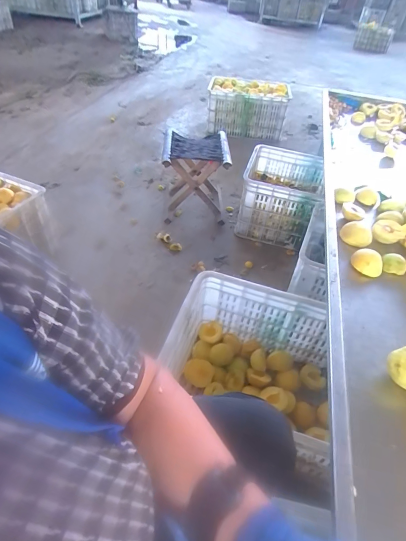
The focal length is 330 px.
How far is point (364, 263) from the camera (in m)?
0.723
